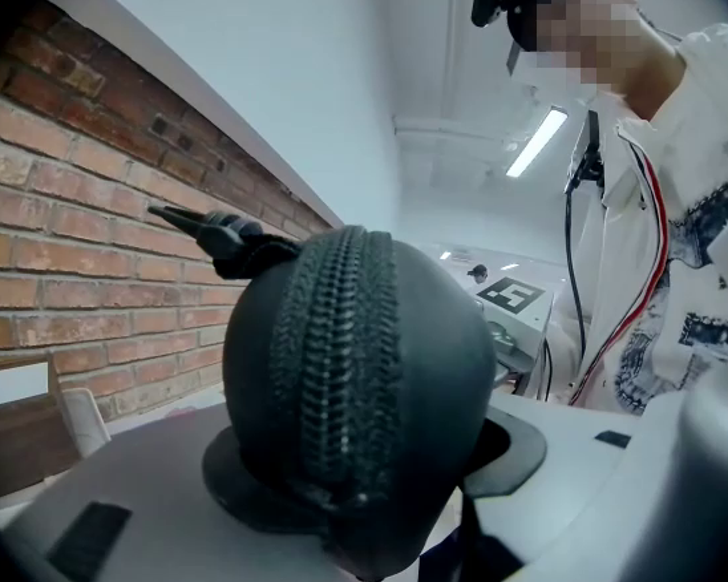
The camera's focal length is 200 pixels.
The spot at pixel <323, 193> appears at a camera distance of 72.2 cm.
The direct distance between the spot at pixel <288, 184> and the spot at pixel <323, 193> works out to 14.4 cm.
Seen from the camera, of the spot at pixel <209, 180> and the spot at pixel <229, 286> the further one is the spot at pixel <229, 286>.
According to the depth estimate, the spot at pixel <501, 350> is 14.3 cm from the camera.
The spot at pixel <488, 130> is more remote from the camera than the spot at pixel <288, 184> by 68.7 cm.
